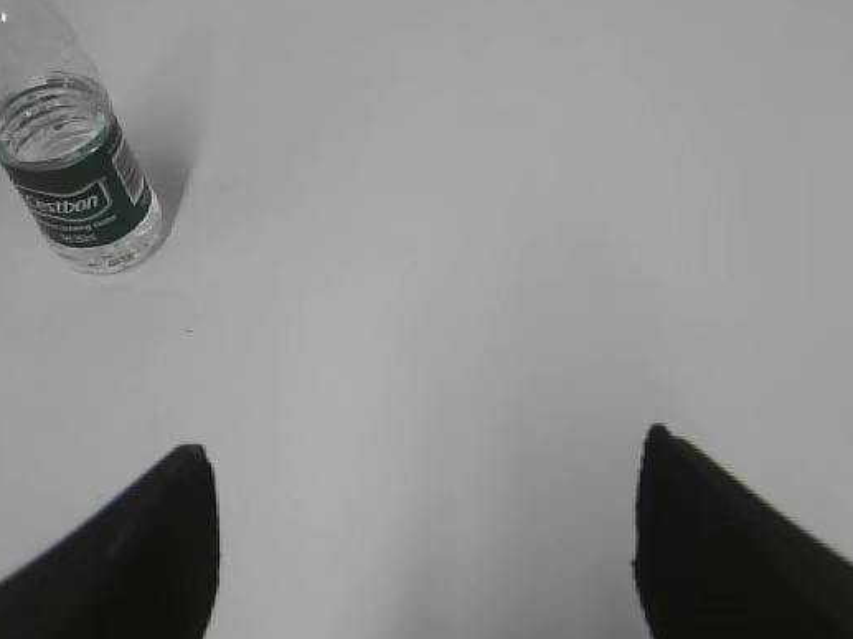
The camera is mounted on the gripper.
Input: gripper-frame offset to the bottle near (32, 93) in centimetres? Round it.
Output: left by 16, up by 2 and forward by 25
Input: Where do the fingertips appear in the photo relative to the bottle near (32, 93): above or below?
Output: below
